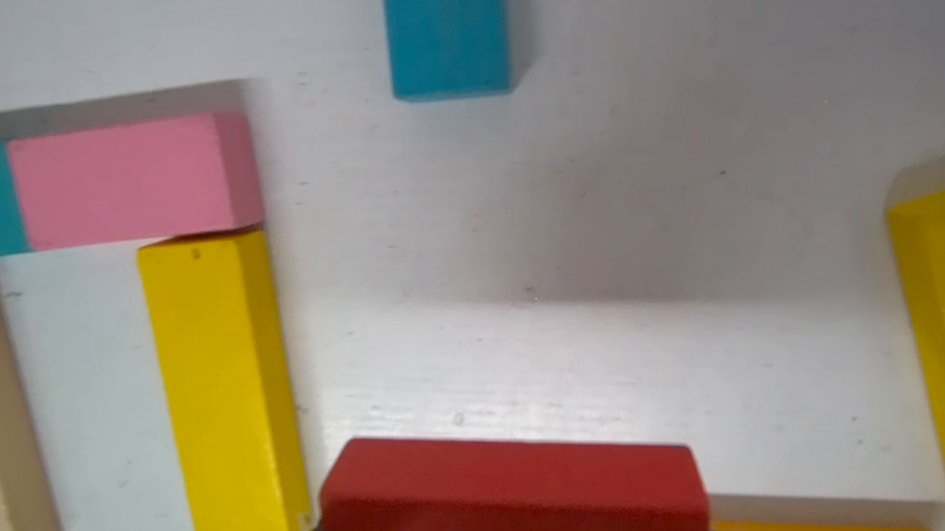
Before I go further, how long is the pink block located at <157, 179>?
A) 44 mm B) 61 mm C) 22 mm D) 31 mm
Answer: B)
